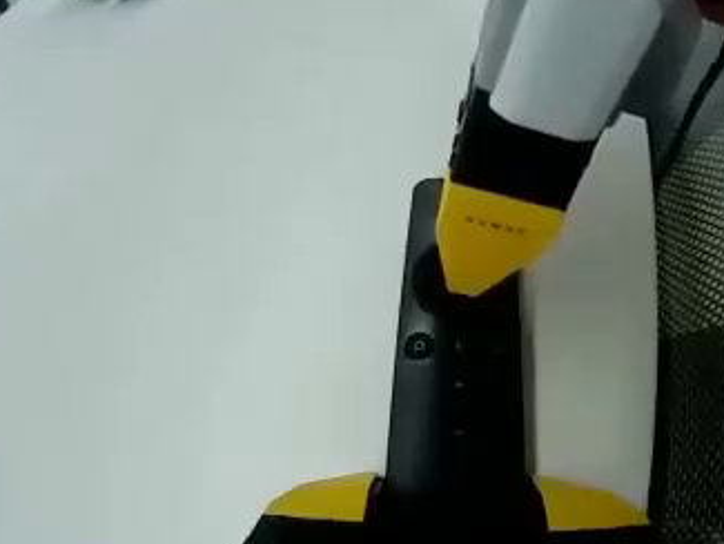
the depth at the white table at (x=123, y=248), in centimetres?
20.4 centimetres.
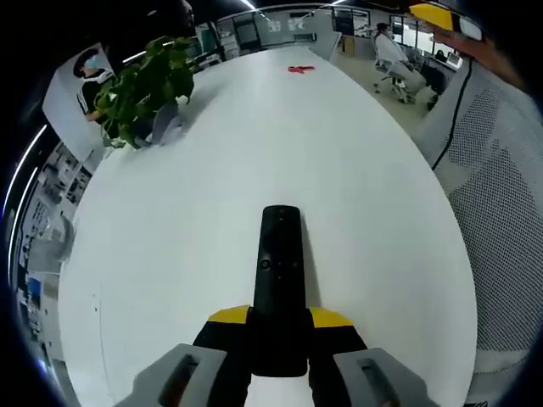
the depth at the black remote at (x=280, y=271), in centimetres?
11.9 centimetres.
